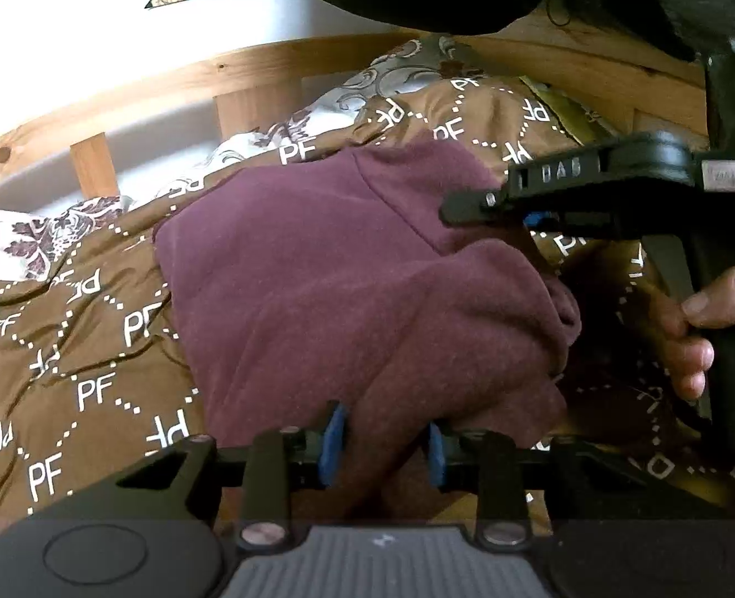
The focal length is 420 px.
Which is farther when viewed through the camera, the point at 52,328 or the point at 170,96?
the point at 170,96

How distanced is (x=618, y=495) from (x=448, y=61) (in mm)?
486

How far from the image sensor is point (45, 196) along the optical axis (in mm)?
378

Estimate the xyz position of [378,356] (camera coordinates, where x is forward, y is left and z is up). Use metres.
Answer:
(0.150, -0.004, -0.021)

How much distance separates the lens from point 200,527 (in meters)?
0.056

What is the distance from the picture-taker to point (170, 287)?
27.5cm

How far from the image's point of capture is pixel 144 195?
46.7 centimetres

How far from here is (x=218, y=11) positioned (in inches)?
16.90

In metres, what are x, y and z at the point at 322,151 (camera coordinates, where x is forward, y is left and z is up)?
(0.344, 0.041, 0.130)

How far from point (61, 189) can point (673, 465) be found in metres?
0.632

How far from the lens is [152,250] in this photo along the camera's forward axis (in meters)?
0.291

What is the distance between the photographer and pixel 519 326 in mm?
152

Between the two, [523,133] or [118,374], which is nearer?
[118,374]

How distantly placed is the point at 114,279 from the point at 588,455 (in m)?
0.322

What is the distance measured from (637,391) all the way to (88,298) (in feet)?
1.291

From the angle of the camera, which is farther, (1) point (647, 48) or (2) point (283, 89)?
(2) point (283, 89)

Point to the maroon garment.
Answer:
[325, 285]

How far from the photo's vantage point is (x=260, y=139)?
461 mm
